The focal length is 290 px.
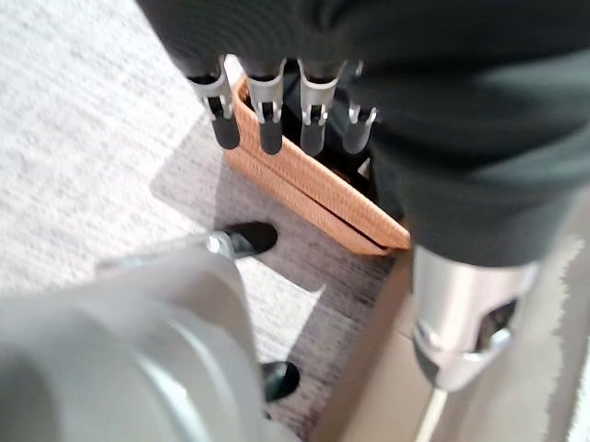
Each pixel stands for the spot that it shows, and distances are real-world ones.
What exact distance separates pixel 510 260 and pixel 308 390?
60.7cm

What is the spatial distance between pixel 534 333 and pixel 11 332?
1.522 feet

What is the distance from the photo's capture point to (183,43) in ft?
0.262

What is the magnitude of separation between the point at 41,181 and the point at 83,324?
0.563 m

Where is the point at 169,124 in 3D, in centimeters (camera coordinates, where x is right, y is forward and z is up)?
(-26.9, 57.9, 22.8)

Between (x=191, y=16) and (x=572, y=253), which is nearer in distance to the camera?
(x=191, y=16)

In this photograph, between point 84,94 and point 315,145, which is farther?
point 84,94

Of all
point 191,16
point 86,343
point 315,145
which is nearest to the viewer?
point 191,16

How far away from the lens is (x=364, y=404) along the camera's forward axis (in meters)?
0.386

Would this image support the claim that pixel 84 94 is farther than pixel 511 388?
Yes

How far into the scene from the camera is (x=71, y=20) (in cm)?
55.0

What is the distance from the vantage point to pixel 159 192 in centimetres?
56.2

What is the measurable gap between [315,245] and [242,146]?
0.855ft

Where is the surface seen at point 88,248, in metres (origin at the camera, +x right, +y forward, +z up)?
(-0.391, 0.523, -0.021)

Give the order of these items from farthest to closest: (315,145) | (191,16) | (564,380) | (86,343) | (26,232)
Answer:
(26,232) > (564,380) > (315,145) > (86,343) > (191,16)

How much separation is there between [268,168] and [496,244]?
46.5 centimetres

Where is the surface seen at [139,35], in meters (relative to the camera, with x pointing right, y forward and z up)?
(-0.332, 0.580, 0.413)

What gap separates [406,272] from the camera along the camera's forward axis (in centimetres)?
47.3

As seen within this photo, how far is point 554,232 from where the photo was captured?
73mm

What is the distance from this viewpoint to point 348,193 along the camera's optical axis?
0.425m

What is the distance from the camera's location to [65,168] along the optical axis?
52.6 centimetres

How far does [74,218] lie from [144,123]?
223mm

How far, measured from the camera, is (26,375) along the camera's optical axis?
0.296 ft
